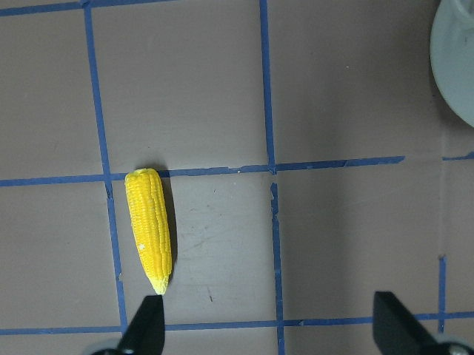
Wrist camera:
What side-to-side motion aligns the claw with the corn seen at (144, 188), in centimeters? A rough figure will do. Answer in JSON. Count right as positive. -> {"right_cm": -14}
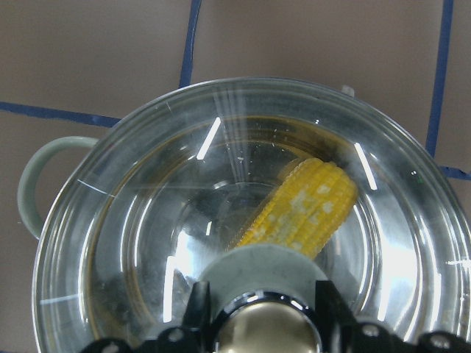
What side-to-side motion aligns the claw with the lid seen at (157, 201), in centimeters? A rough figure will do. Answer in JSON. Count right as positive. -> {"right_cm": -7}
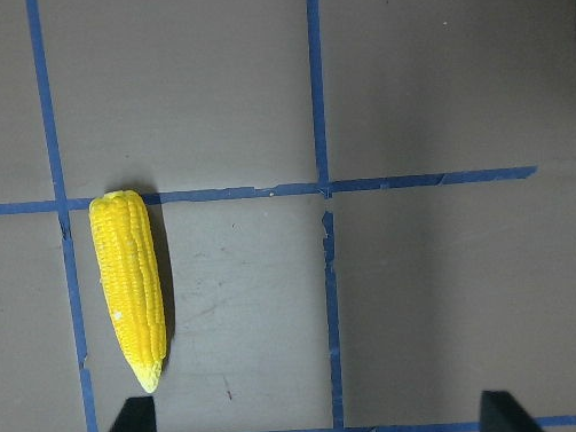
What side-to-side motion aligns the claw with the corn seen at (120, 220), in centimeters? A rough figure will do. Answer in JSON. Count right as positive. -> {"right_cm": -14}
